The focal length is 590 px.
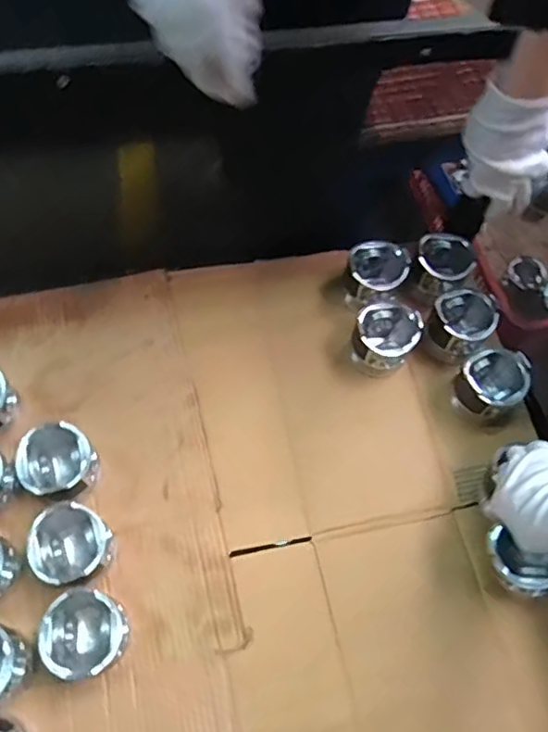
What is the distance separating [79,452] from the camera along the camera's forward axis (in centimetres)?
68.2

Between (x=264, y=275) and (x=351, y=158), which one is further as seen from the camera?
(x=351, y=158)

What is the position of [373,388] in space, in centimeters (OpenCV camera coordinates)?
(13.6, 3.1, 80.1)

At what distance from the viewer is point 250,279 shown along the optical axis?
847mm

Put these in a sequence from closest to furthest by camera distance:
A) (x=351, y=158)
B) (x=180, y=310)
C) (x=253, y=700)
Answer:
(x=253, y=700) < (x=180, y=310) < (x=351, y=158)

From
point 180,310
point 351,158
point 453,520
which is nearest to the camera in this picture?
point 453,520

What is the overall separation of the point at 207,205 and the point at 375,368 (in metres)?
0.72

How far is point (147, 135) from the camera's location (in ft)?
4.24

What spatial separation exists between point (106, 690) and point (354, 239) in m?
0.89

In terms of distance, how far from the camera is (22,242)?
1407 millimetres

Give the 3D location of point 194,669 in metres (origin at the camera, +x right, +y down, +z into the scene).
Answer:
(-0.089, 0.340, 0.656)

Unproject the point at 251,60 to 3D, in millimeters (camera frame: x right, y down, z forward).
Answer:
(-18, -244, 469)

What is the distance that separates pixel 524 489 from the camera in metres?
0.60

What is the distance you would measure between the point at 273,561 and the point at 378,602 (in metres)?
0.13

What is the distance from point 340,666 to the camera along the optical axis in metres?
0.67

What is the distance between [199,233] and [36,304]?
0.61 m

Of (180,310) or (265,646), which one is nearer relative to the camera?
(265,646)

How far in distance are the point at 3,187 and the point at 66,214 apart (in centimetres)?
14.9

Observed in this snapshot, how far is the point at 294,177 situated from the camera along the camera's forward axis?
1.21 metres

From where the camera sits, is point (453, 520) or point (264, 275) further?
point (264, 275)

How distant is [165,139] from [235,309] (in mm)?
644

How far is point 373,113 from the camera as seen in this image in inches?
32.53

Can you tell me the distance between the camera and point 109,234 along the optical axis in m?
1.42
